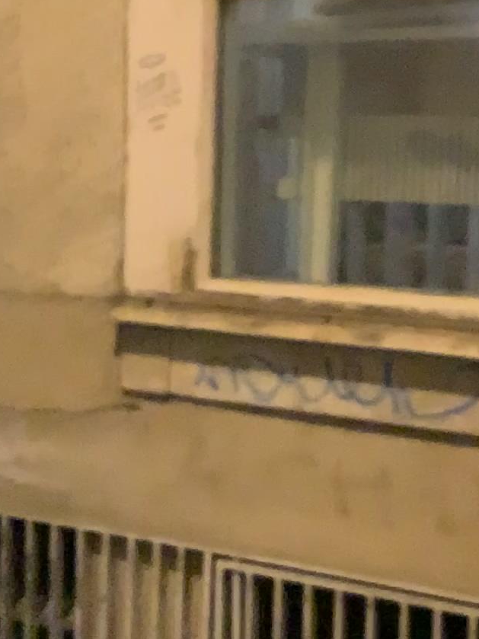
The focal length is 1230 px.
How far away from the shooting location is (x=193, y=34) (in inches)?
73.0

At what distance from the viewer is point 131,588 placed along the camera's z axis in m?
2.01

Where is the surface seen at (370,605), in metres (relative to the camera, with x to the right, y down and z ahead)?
(0.22, 0.47, 2.03)

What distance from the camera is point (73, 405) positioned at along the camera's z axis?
2.03 metres

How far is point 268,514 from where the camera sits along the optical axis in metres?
1.85

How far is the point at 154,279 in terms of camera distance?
191 centimetres

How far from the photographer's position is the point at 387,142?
192 centimetres

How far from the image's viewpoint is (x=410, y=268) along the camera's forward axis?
1.89m

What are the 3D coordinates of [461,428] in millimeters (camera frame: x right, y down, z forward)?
(307, 150, 1678)

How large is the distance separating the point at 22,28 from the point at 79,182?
272mm

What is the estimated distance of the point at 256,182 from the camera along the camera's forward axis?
87.9 inches

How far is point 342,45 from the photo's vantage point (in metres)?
1.98

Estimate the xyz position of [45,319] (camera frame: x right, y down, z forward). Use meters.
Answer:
(-0.32, 0.00, 2.04)
